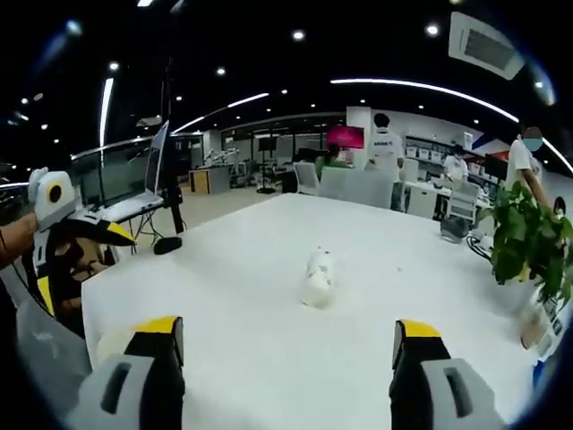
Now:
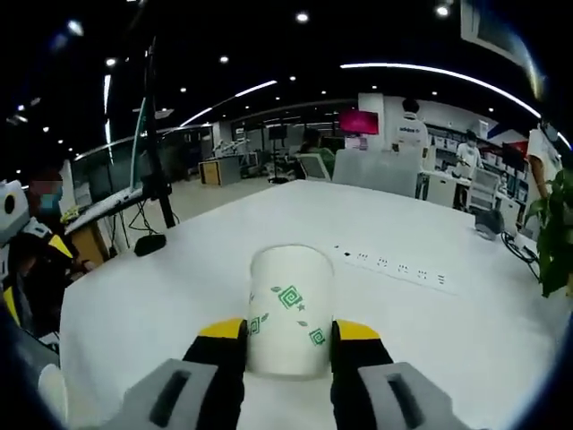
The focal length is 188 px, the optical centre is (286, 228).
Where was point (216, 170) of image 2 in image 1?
[206, 179]
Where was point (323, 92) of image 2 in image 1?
[312, 105]
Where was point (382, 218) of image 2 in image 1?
[359, 226]
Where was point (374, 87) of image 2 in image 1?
[363, 101]
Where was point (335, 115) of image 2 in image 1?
[323, 127]
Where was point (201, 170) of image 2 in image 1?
[191, 178]
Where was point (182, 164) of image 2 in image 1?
[172, 171]
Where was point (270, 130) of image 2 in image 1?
[260, 141]
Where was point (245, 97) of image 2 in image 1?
[237, 107]
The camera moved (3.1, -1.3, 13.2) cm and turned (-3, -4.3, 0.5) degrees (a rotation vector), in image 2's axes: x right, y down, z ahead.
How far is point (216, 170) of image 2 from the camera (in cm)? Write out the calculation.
Match in image 1: (206, 179)
Lens distortion: too large to triangulate
Estimated depth ≈ 451.3 cm
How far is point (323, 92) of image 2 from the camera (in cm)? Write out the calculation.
Match in image 1: (312, 105)
Lens distortion: too large to triangulate
Estimated depth ≈ 400.4 cm
